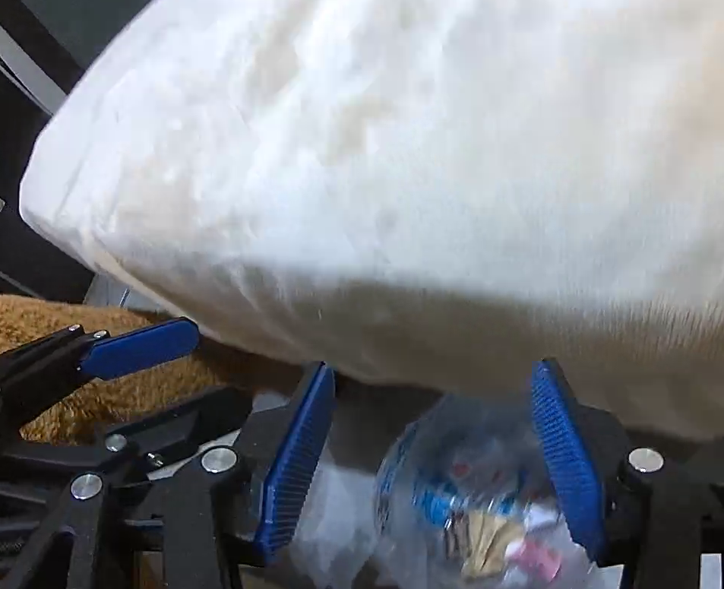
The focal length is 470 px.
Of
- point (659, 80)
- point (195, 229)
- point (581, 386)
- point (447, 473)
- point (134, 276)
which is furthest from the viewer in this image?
point (447, 473)

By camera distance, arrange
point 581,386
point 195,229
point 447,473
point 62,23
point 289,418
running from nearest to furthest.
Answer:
point 289,418 < point 581,386 < point 195,229 < point 447,473 < point 62,23

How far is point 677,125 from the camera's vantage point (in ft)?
0.402

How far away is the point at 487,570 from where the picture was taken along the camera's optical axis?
46.6 cm

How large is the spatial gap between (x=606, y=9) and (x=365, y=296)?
0.163 metres

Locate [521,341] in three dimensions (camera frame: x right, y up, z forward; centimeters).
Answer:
(6.3, -2.0, 17.8)

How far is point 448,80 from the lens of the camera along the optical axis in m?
0.181

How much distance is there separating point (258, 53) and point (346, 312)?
172 millimetres

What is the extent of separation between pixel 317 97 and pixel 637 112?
0.154 metres

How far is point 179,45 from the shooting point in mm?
315

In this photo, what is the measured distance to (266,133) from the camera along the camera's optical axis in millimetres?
236

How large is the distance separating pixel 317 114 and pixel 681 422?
0.246 metres

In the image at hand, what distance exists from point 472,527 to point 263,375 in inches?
11.98

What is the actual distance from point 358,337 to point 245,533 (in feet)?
0.590

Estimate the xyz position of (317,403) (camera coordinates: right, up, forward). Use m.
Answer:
(-0.011, -0.025, 0.106)

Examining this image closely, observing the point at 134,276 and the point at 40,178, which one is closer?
the point at 134,276

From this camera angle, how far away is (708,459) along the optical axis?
0.403 metres

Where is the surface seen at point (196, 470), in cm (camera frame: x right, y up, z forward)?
(-3.1, -3.2, 7.8)

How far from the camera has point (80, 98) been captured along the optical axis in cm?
43.3

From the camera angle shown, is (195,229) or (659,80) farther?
(195,229)

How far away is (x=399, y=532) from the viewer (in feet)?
1.508

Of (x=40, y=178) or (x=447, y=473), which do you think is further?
(x=447, y=473)

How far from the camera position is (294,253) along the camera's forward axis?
0.212 m
